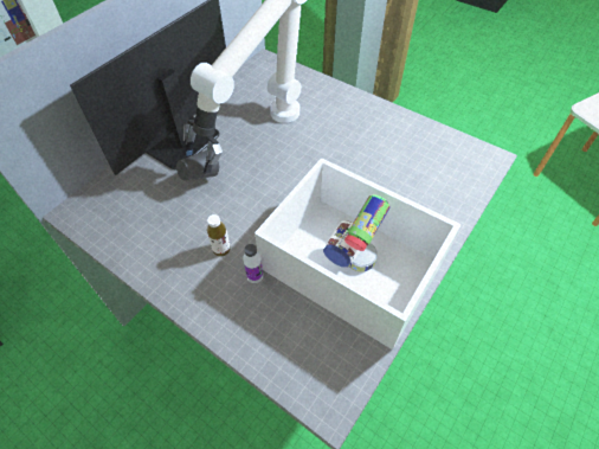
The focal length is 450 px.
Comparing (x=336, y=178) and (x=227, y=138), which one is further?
(x=227, y=138)

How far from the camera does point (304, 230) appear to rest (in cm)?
129.5

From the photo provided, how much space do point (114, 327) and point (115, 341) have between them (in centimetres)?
6.8

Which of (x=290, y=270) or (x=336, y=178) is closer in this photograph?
(x=290, y=270)

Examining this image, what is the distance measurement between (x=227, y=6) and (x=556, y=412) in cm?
194.8

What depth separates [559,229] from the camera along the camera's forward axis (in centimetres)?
227.1

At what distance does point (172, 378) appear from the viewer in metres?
1.850

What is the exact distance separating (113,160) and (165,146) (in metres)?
0.230

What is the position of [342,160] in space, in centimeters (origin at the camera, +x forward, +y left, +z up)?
(145.8, -14.0, 20.8)

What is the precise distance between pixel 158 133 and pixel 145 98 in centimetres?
13.6

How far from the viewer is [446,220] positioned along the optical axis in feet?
3.629

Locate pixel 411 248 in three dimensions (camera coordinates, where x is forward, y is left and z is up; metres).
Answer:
(1.258, -0.311, -0.065)

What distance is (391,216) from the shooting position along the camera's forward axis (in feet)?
3.982

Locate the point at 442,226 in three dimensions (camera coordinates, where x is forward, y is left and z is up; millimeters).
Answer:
(1126, -355, -5)

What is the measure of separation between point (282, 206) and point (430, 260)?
1.431 feet

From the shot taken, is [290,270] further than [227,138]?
No

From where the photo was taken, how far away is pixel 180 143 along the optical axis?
146.8 cm

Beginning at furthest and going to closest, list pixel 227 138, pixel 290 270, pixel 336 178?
pixel 227 138
pixel 336 178
pixel 290 270

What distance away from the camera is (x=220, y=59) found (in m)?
1.168

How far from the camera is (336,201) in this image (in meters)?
1.314

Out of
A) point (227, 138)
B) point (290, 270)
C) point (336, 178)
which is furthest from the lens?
point (227, 138)

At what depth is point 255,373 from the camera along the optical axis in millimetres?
1062

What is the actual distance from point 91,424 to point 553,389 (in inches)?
71.64
